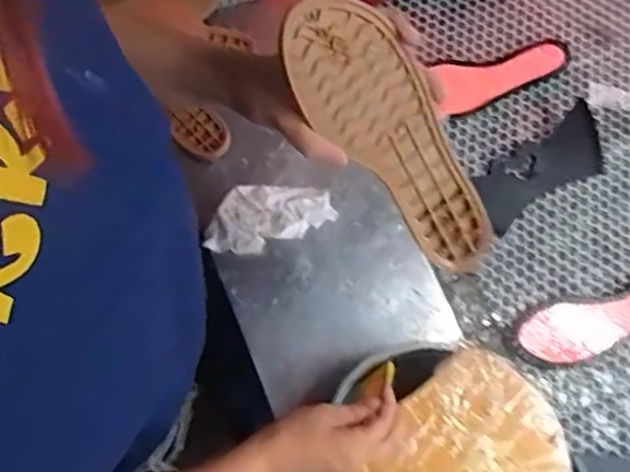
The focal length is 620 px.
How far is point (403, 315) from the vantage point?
717mm

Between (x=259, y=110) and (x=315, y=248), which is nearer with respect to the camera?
(x=259, y=110)

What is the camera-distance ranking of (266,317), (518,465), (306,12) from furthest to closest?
(266,317) > (518,465) > (306,12)

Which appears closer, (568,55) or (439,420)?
(439,420)

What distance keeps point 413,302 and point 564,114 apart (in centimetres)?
32.1

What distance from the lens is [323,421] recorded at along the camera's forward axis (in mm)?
544

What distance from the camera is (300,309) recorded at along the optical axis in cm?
71.0

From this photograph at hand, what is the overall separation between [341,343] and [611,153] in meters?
0.428

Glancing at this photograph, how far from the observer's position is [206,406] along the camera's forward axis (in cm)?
120.0

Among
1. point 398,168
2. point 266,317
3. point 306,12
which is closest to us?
point 306,12

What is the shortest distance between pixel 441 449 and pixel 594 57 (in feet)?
1.828

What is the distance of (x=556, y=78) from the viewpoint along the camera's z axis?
0.822m

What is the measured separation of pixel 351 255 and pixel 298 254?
0.064m

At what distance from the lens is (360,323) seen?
2.324 feet

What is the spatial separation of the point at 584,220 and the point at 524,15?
0.290m

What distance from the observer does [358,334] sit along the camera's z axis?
2.300 feet

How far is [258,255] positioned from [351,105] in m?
0.331

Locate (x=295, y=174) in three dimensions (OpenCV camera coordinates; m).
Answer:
(-0.023, -0.075, 0.754)

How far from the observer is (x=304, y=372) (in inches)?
27.51

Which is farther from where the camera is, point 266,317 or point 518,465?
point 266,317

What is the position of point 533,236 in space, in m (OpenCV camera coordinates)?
(0.269, 0.001, 0.770)

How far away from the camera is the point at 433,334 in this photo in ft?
2.318

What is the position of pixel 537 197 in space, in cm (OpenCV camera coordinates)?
(27.9, -4.9, 78.4)
